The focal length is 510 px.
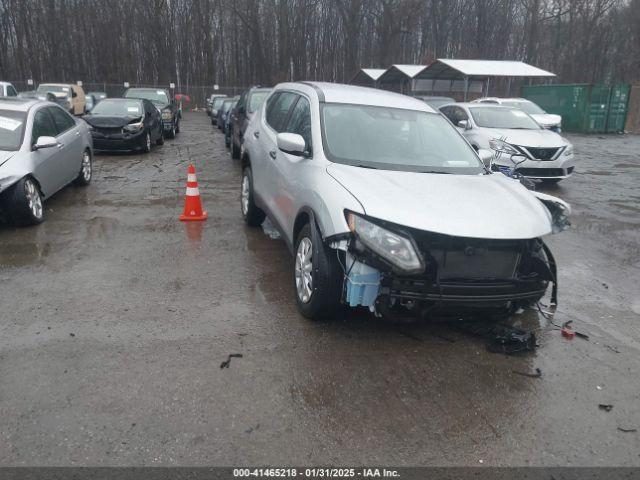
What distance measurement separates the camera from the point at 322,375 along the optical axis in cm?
338

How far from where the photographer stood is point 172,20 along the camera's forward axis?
157ft

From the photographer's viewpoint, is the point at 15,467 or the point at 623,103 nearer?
the point at 15,467

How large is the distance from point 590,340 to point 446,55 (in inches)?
2170

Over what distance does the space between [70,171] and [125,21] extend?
45.1 m

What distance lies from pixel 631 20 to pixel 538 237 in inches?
1942

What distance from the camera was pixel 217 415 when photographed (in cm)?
293

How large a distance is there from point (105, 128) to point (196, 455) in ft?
38.8

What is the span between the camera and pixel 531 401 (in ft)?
10.5

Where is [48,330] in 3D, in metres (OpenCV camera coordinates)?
(-2.05, 0.68, 3.83)

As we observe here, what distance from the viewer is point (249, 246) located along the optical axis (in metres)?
6.07

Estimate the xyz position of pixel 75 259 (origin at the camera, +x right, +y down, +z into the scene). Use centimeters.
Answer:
(-260, 21, 539)

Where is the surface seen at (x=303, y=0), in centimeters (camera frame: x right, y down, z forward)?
(-160, -2317, 4903)

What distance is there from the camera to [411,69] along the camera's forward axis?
108 feet

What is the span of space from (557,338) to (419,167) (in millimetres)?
1825

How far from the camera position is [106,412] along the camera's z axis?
2.92 meters

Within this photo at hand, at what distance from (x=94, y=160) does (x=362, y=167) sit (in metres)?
9.94

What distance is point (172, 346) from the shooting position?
12.0 ft

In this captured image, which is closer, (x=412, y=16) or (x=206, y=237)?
(x=206, y=237)

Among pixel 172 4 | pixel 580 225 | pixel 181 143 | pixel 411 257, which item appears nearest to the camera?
pixel 411 257

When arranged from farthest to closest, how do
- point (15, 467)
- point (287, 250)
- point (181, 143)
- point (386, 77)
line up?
point (386, 77)
point (181, 143)
point (287, 250)
point (15, 467)

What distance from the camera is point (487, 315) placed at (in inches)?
150

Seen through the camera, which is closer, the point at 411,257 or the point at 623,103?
the point at 411,257
